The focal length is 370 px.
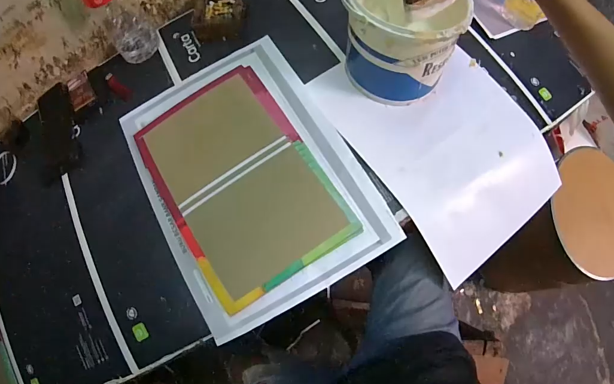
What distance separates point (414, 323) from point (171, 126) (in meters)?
0.539

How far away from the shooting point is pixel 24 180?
2.038 ft

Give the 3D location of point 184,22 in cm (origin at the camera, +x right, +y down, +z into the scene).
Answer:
(-26.6, -36.9, 70.5)

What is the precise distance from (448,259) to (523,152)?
0.240 metres

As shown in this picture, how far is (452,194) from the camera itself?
22.32 inches

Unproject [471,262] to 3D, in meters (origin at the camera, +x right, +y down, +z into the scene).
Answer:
(0.278, 0.119, 0.569)

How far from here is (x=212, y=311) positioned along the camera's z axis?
51.5 centimetres

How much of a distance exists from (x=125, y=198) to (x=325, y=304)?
914 mm

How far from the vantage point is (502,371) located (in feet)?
1.965

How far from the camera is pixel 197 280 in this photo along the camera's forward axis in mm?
532

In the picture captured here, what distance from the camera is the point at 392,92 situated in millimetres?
578

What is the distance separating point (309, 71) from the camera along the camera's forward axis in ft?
2.073

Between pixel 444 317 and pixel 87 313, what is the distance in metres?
0.612

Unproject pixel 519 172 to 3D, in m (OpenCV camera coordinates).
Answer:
(0.378, -0.036, 0.574)

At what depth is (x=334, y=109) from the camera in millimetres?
606

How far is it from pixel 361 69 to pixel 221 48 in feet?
0.928

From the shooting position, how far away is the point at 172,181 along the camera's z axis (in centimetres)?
61.4

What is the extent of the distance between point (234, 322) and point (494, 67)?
0.661 meters
